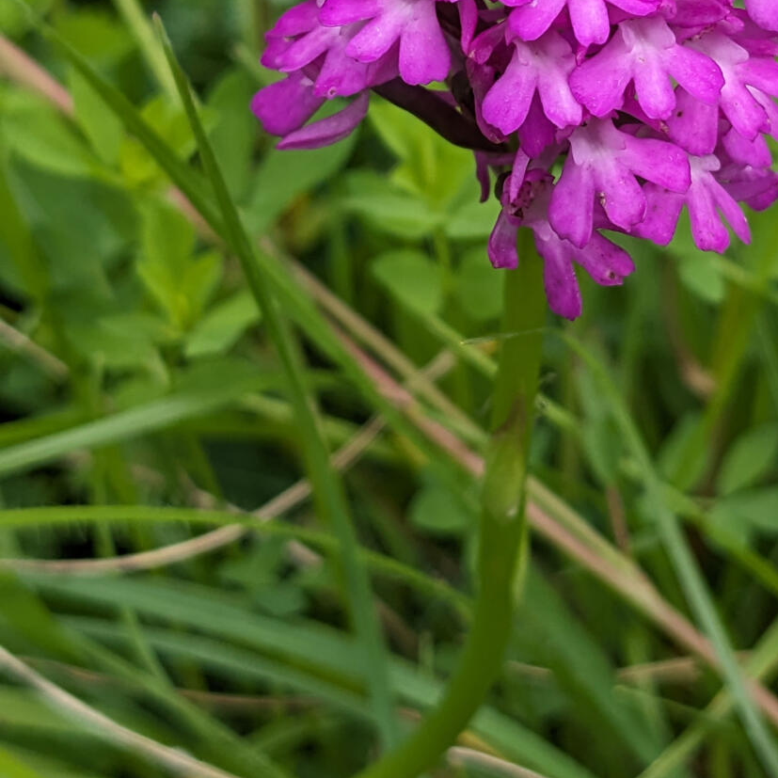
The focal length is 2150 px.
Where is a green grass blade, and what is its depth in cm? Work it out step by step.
Position in the image: (302, 421)
Opposite edges: (158, 22), (394, 740)
Apparent span = √((394 - 158)² + (740 - 22)²) = 756 px
True span ≈ 6.6 cm
Depth = focal length · true span / apparent span = 2150 · 6.6 / 756 = 18.8 cm
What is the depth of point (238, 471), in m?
0.251
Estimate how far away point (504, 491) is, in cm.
17.3
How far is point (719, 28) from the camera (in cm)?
16.7
